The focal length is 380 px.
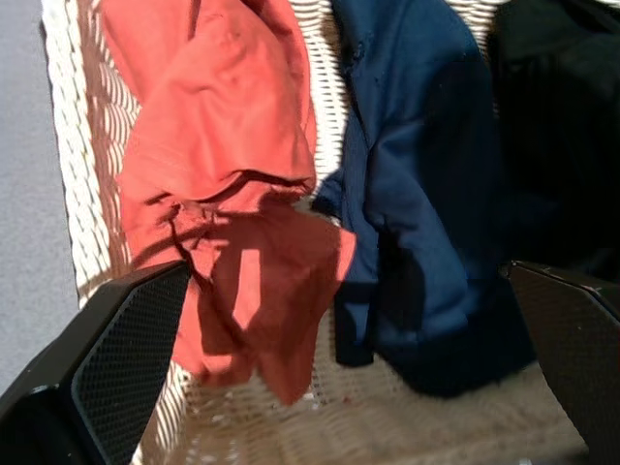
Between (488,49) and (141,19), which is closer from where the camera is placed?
(141,19)

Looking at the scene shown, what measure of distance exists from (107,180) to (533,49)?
29.5 cm

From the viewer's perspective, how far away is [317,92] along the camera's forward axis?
0.26 m

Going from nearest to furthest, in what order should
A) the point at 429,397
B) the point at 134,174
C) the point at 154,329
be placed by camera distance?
the point at 154,329 < the point at 134,174 < the point at 429,397

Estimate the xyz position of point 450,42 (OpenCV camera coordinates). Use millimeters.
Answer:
(87, -118, 230)

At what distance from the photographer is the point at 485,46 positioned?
0.922 ft

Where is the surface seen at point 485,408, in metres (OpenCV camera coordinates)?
(0.120, 0.117, 0.255)

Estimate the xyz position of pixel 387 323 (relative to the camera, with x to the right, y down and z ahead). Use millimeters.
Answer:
(49, 55, 238)

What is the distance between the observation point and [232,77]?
183 millimetres

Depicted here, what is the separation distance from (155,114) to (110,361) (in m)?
0.14

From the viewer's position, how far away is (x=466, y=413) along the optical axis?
25.2 cm

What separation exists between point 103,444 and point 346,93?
24.6 cm

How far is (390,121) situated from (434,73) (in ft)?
0.13

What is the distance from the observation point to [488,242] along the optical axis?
0.859 ft

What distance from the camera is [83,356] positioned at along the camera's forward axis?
67mm

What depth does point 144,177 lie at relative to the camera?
0.610 feet

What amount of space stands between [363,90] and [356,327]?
0.15 meters

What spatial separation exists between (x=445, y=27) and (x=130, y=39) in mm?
180

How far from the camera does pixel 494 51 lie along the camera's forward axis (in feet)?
0.93

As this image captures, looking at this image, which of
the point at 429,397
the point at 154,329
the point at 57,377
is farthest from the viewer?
the point at 429,397

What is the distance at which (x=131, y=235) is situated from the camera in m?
0.19
